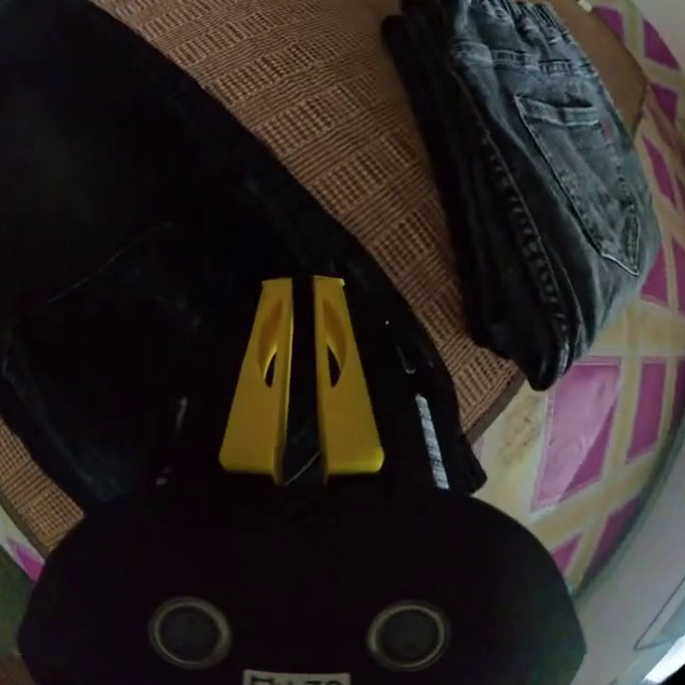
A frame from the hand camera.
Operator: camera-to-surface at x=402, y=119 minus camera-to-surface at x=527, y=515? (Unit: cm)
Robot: -9.9 cm.
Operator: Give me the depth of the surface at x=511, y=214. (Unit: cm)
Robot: 21.9 cm.
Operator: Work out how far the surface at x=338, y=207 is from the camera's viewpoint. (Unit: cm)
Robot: 24.5 cm.
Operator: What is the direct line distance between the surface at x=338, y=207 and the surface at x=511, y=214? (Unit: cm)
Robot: 14.8 cm.
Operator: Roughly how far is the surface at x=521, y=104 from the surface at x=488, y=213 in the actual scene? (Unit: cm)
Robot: 11.6 cm.
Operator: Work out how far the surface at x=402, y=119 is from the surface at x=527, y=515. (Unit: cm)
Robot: 51.8 cm.
